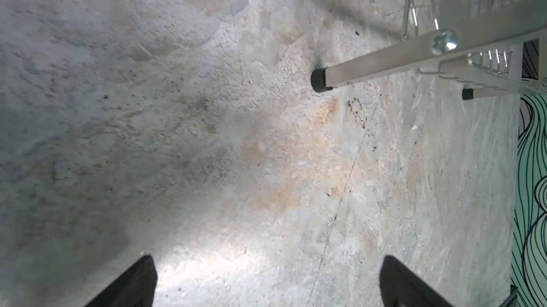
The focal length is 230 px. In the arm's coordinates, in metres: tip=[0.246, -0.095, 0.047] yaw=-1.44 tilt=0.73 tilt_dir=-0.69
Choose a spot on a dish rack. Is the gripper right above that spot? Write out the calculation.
Dish rack: at (486, 18)
Where the gripper would land: (222, 230)
Gap right in the image ≈ 0.066 m
Gap up in the image ≈ 0.090 m
Image right, in the arm's axes = (cos(yaw), sin(yaw)) = (cos(-1.44), sin(-1.44)) = (0.130, -0.991)
Image up, in the arm's axes = (-sin(yaw), cos(yaw)) = (0.991, 0.130)
Move = gap right · image right + gap up · image up = 0.066 · (0.130, -0.991) + 0.090 · (0.991, 0.130) = (0.098, -0.054) m
Goal = tip + move = (0.246, -0.095) + (0.098, -0.054) = (0.344, -0.149) m
Length of the move = √(0.098² + (-0.054)²) = 0.112 m
Lined up (within 0.02 m)? 0.112 ≥ 0.02, so no
